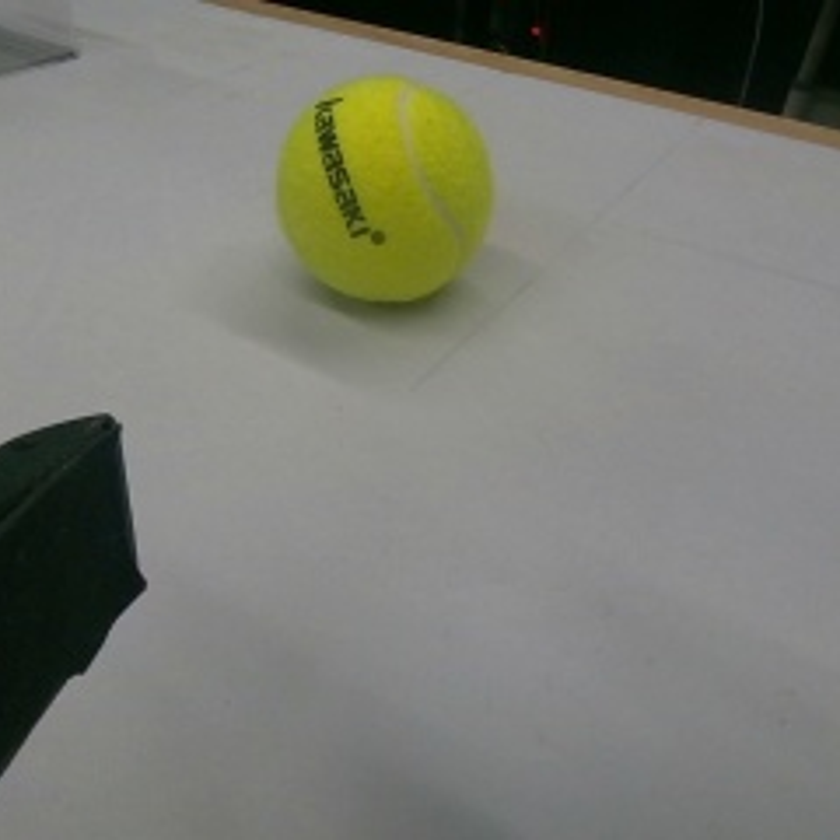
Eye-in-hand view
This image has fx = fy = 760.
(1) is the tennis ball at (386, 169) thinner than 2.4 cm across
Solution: no
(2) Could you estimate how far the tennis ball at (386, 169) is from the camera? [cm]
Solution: 19.9
